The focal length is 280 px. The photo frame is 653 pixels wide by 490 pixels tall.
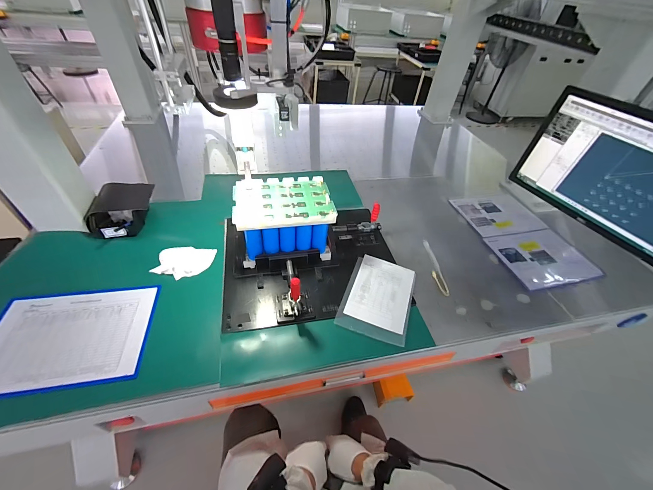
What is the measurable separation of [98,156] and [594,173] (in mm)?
1682

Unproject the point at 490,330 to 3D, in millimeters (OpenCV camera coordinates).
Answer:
(406, 213, 683)

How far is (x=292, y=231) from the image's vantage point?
69.8 cm

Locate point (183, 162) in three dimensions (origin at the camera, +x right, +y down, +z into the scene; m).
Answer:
(-0.876, -0.506, 1.689)

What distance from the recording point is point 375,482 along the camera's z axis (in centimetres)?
50.7

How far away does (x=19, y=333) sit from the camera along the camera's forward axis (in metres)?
0.568

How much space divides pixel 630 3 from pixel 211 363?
4.518 ft

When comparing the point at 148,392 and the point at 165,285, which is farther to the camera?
the point at 165,285

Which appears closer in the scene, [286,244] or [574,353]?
[286,244]

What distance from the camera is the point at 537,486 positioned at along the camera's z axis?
1.431 meters

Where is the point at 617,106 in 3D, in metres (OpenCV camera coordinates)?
(0.661, -0.315, 0.626)

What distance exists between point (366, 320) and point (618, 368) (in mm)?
1279

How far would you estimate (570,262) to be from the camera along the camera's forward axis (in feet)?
3.017

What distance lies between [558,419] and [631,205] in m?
1.231

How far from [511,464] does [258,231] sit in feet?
6.166

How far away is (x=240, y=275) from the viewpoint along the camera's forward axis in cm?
71.0

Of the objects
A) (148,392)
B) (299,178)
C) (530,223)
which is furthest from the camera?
(530,223)

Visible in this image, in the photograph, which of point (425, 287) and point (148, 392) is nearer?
point (148, 392)

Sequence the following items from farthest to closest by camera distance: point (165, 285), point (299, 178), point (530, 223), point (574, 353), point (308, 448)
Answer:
point (574, 353) > point (530, 223) > point (299, 178) > point (165, 285) > point (308, 448)

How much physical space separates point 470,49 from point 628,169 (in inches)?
41.36

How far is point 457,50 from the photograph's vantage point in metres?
1.367

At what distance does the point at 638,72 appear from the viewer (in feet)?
2.455

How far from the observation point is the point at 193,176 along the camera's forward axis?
1780mm
